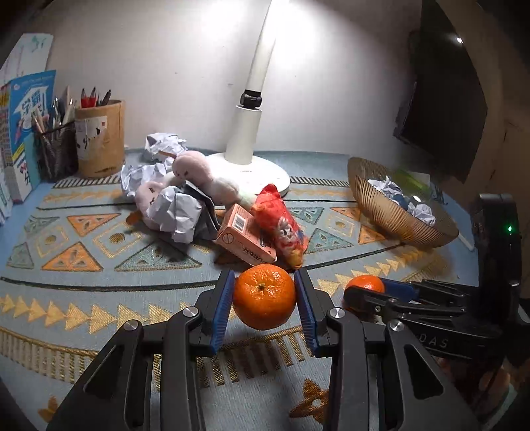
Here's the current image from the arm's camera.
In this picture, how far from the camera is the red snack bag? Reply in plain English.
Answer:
Its depth is about 0.179 meters.
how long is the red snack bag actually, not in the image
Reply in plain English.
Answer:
0.080 meters.
